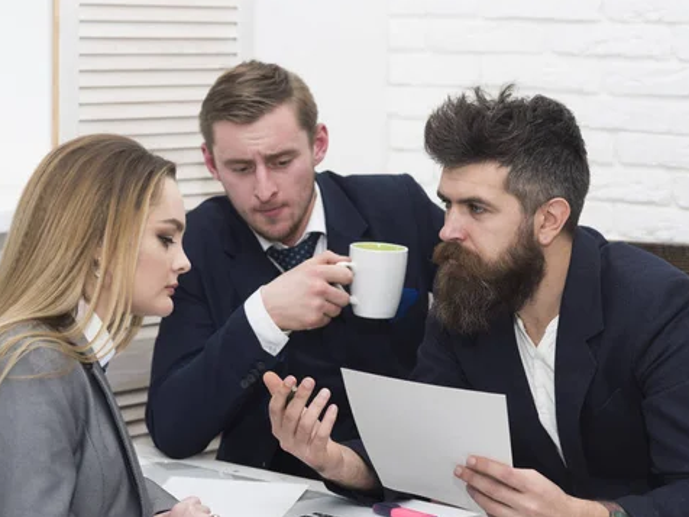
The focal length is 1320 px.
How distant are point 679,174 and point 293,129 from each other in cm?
85

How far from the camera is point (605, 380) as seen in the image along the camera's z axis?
219 cm

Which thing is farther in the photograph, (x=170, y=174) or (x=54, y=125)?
(x=54, y=125)

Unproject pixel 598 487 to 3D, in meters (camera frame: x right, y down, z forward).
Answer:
(0.43, 0.39, 2.22)

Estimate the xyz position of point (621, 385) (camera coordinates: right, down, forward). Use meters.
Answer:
(0.46, 0.21, 2.18)

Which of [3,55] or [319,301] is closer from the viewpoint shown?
[319,301]

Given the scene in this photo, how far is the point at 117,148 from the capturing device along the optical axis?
5.85 feet

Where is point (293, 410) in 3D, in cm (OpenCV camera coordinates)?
(-8, 24, 211)

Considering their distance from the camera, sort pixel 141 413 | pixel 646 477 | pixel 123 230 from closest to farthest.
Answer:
pixel 123 230
pixel 646 477
pixel 141 413

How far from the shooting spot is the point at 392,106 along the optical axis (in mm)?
3258

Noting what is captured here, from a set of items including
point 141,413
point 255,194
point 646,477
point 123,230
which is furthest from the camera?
point 141,413

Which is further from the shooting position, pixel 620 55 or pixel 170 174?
pixel 620 55

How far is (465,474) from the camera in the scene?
192cm

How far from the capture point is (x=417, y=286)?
9.26ft

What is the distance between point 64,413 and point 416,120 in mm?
1784

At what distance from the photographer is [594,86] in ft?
9.68

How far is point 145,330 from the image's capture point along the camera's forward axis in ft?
10.4

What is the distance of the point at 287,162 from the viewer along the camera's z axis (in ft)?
8.92

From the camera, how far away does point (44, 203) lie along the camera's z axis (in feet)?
5.62

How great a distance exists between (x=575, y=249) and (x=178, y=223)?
2.51 ft

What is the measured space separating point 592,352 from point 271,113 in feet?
2.88

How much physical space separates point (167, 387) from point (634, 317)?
2.96ft

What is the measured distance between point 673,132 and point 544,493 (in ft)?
4.10
